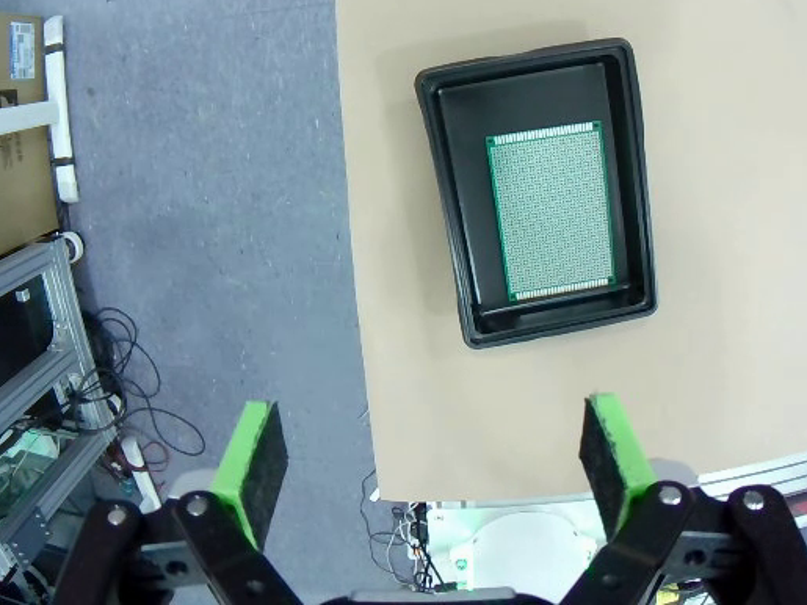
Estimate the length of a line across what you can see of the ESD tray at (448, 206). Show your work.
Physical size ≈ 13.3 cm
Edge pixels: (443, 210), (644, 174)
Size in pixels = sqrt((644 - 443)^2 + (210 - 174)^2) = 204 px
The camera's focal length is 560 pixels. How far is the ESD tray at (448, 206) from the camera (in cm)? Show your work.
Distance = focal length * physical size / size in pixels = 560 * 13.3 / 204 = 36.5 cm
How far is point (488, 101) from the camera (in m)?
0.364
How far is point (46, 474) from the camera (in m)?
1.109
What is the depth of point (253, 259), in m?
1.351
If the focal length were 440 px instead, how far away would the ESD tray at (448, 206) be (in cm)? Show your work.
Distance = focal length * physical size / size in pixels = 440 * 13.3 / 204 = 28.7 cm
